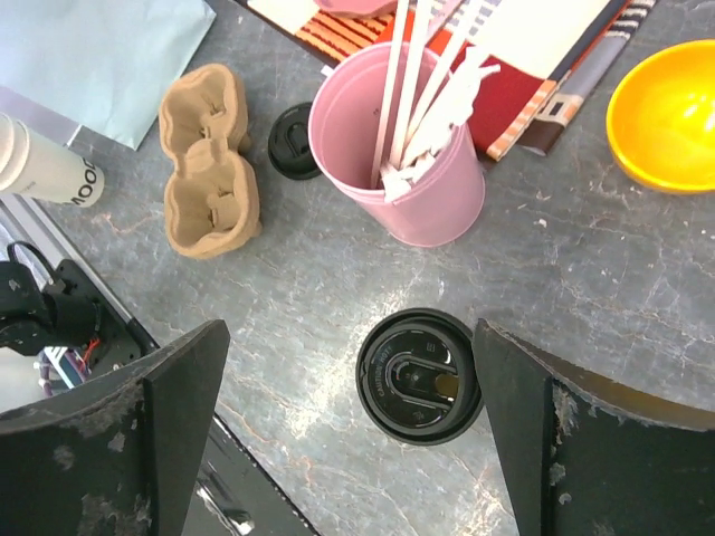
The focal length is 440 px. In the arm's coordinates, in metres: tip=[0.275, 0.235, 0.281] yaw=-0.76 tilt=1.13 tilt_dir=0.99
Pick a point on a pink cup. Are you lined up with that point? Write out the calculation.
Pink cup: pixel (440, 209)
Spot straight below the gripper: (430, 348)
Offset right in the picture ~ 0.005 m
Offset up in the picture ~ 0.105 m
Picture right, in the arm's axes = (cos(yaw), sin(yaw)) = (cos(-0.76), sin(-0.76)) = (0.725, -0.689)
Picture up, in the arm's axes = (-sin(yaw), cos(yaw)) = (0.689, 0.725)
Move = offset right * picture right + offset up * picture up = 0.005 * (0.725, -0.689) + 0.105 * (0.689, 0.725) = (0.076, 0.073) m
Goal = tip + move = (0.275, 0.235) + (0.076, 0.073) = (0.351, 0.308) m
Distance to move = sqrt(0.076**2 + 0.073**2) = 0.105 m
Lined up (within 0.02 m)? 0.105 >= 0.02, so no
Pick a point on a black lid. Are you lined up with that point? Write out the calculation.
Black lid: pixel (288, 147)
Spot straight below the gripper: (430, 348)
Offset right in the picture ~ -0.163 m
Offset up in the picture ~ 0.221 m
Picture right, in the arm's axes = (cos(yaw), sin(yaw)) = (cos(-0.76), sin(-0.76)) = (0.725, -0.689)
Picture up, in the arm's axes = (-sin(yaw), cos(yaw)) = (0.689, 0.725)
Move = offset right * picture right + offset up * picture up = -0.163 * (0.725, -0.689) + 0.221 * (0.689, 0.725) = (0.034, 0.273) m
Goal = tip + move = (0.275, 0.235) + (0.034, 0.273) = (0.309, 0.508) m
Distance to move = sqrt(0.034**2 + 0.273**2) = 0.275 m
Lined up (within 0.02 m)? 0.275 >= 0.02, so no
